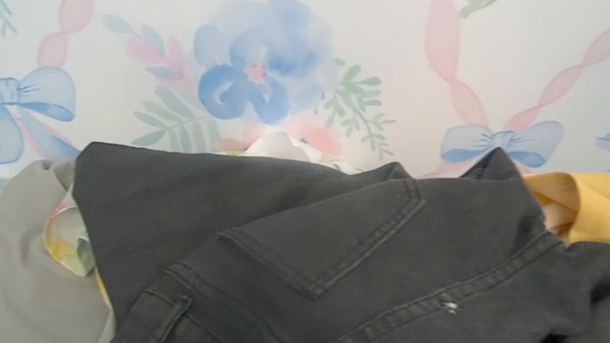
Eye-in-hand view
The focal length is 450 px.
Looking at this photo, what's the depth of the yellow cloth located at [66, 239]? Maybe 434 millimetres.
